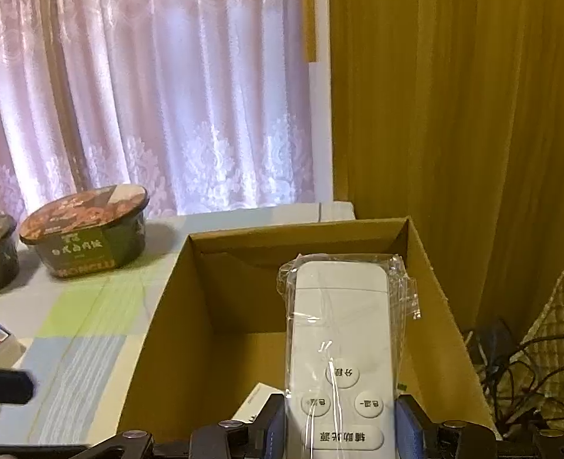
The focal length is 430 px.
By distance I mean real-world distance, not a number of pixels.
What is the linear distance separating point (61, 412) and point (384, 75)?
0.611 m

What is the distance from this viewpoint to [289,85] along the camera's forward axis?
143.3cm

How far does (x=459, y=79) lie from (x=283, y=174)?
3.345ft

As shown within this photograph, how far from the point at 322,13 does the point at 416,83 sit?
0.257 metres

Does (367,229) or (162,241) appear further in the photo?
(162,241)

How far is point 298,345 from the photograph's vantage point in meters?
0.146

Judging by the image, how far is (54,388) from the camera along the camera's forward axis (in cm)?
42.4

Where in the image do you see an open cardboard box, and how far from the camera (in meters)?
(155,339), 0.305 meters

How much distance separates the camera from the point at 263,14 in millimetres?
1315

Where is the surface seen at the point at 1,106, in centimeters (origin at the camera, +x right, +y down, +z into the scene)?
(-108.0, -50.7, 139.0)

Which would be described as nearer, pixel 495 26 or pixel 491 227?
pixel 495 26

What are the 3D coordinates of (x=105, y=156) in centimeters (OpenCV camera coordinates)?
(-66.2, -28.8, 154.7)

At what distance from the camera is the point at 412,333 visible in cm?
39.7

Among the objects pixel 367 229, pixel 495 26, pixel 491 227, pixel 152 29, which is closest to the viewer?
pixel 367 229

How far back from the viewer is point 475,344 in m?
0.792

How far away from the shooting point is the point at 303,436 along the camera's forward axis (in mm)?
124

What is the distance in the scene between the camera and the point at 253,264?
421 mm

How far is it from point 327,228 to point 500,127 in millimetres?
436
